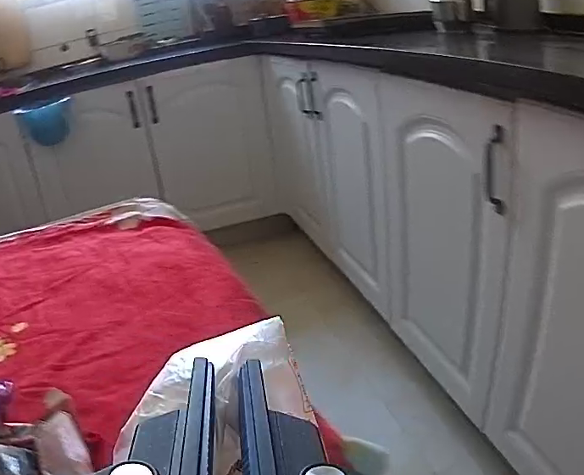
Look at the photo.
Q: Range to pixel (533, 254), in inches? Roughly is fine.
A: 26 inches
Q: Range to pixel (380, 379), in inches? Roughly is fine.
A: 46 inches
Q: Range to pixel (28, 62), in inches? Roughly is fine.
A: 76 inches
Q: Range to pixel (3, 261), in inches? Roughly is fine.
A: 25 inches
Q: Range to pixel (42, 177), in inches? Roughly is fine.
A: 63 inches
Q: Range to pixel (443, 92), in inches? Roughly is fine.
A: 31 inches
